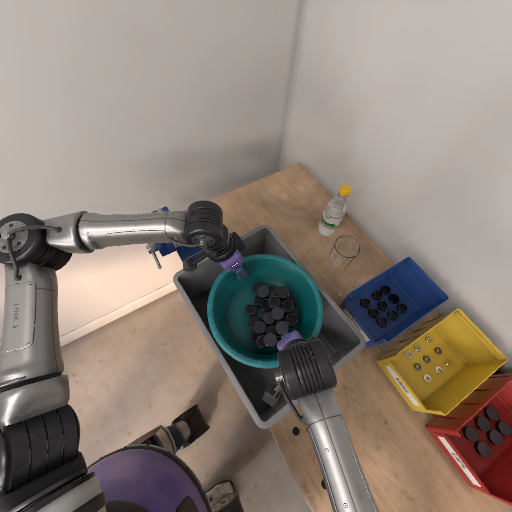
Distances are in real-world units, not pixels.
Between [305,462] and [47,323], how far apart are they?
636mm

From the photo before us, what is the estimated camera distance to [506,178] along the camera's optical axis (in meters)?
0.521

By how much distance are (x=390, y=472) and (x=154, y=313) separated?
1.434 metres

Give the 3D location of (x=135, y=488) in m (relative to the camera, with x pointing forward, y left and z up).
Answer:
(0.477, 0.222, -0.427)

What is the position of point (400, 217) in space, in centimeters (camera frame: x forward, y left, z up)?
(78.9, -43.9, 11.7)

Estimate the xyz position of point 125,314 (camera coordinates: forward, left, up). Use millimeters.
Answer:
(1652, 831, -372)

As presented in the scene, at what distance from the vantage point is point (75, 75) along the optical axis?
2.041ft

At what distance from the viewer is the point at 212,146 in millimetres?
994

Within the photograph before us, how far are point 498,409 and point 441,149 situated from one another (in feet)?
2.280

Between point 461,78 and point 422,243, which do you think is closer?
point 461,78

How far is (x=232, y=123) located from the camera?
3.147 feet

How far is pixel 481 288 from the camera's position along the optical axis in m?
0.666

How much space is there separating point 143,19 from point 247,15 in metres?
0.282

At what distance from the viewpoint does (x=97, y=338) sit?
1.581m

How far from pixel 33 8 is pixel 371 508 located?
972mm

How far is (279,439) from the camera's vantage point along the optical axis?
0.646 m

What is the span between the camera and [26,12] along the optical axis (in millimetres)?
509

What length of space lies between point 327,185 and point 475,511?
3.257 ft

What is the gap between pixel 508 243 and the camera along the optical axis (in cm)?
56.8

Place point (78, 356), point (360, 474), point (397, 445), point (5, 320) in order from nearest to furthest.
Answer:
point (360, 474) < point (5, 320) < point (397, 445) < point (78, 356)

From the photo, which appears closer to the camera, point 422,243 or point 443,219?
point 443,219

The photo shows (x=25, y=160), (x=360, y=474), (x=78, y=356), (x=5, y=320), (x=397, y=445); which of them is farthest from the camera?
(x=78, y=356)

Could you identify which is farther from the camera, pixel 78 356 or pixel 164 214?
pixel 78 356
